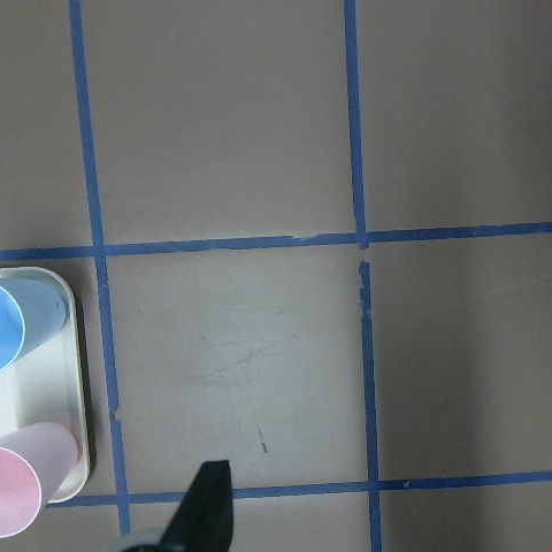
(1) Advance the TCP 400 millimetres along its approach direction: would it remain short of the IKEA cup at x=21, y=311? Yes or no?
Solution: No
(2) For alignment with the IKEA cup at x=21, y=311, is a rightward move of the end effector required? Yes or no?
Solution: No
